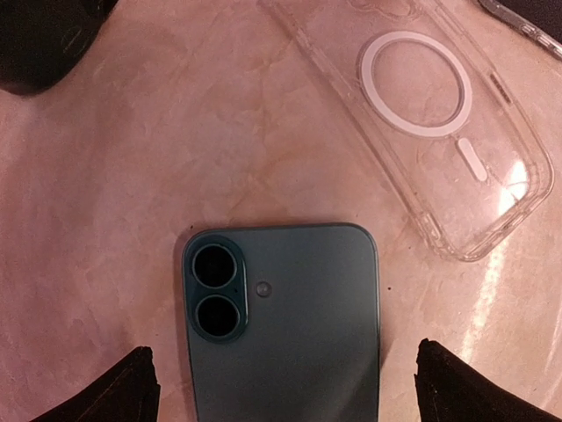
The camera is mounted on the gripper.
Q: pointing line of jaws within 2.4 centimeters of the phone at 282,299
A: yes
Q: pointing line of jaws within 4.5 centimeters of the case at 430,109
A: no
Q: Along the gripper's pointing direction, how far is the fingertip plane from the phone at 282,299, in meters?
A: approximately 0.021 meters
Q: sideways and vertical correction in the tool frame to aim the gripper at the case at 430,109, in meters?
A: right by 0.064 meters, up by 0.074 meters
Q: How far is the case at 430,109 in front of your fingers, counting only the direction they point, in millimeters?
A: approximately 65 millimeters
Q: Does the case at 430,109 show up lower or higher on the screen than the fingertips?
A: higher
